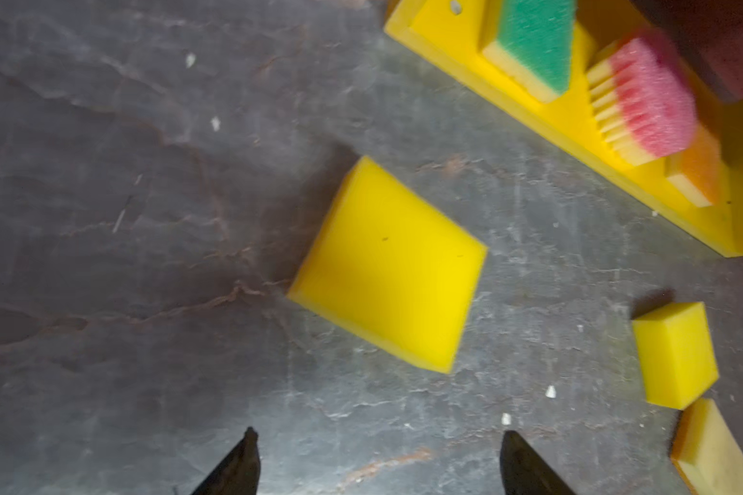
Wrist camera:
**For someone facing the camera, would it be right to tell them the yellow sponge located at (707, 455) is on their left compared to the green sponge located at (533, 5)? Answer in JSON.**
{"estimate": "yes"}

**Judging sizes from this photo as if everything were the same distance away, would you overestimate or underestimate the size of the yellow block located at (388, 274) relative to the yellow sponge located at (707, 455)? Answer in JSON.**
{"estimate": "overestimate"}

**Suppose a tracker confused the two and placed the yellow block located at (388, 274) at the green sponge located at (533, 5)'s location. In the image, is its error toward the right or left? Answer in JSON.**
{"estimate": "right"}

**If the arm swaps the places of the yellow sponge located at (707, 455) and the yellow block located at (388, 274), which way does the yellow block located at (388, 274) travel in the image, left or right? Answer in JSON.**
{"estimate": "right"}

**Does the yellow block located at (388, 274) miss out on being the more distant of it and the yellow sponge located at (707, 455) from the lens? Answer in JSON.**
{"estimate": "yes"}

